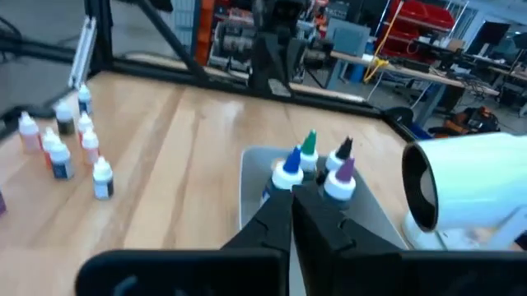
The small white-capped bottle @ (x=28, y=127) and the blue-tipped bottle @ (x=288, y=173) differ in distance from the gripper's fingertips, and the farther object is the small white-capped bottle.
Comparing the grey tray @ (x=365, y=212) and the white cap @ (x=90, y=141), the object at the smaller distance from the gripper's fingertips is the grey tray.
